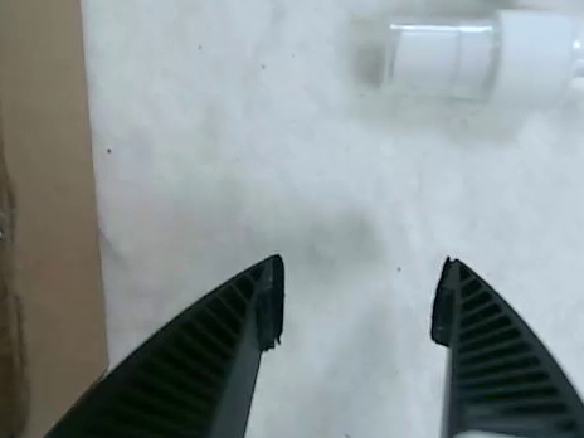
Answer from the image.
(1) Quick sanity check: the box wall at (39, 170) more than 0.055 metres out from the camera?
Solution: Yes
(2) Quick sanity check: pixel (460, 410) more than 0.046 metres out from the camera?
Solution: Yes
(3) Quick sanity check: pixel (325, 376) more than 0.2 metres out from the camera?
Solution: No
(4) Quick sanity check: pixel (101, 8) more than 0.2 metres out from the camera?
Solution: No
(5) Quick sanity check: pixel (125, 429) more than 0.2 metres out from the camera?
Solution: No
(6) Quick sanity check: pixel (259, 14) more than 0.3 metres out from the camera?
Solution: No
